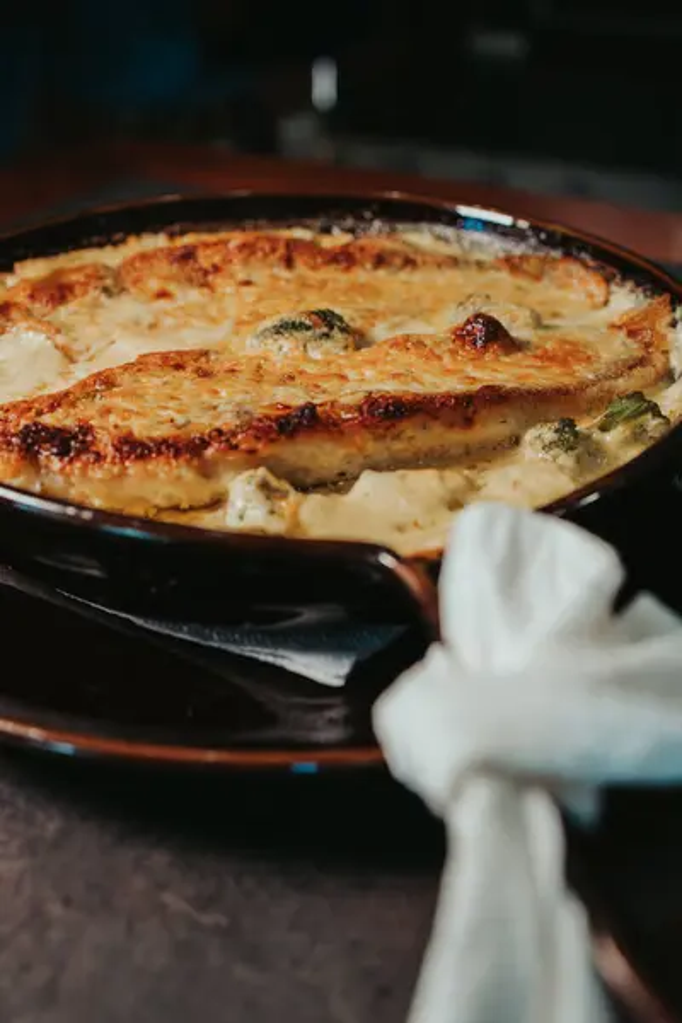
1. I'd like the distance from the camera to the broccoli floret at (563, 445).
66.6 centimetres
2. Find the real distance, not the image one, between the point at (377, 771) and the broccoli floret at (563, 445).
16.3 centimetres
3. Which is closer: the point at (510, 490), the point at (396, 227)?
The point at (510, 490)
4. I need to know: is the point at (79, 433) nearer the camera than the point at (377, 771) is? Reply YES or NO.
NO
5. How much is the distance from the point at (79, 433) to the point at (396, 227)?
30.8 centimetres
